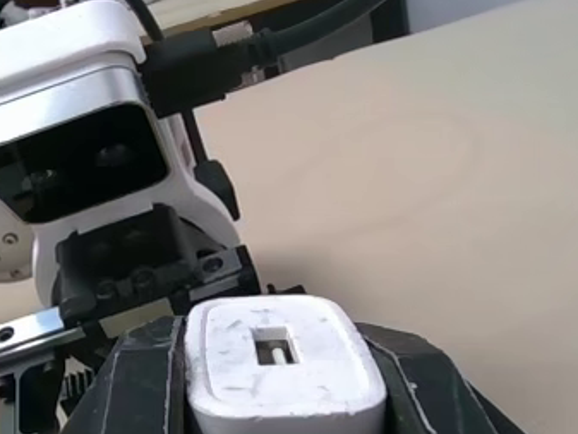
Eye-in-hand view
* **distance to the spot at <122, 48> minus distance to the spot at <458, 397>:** 77 millimetres
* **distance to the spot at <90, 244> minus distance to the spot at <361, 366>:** 97 millimetres
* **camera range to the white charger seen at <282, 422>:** 67 millimetres
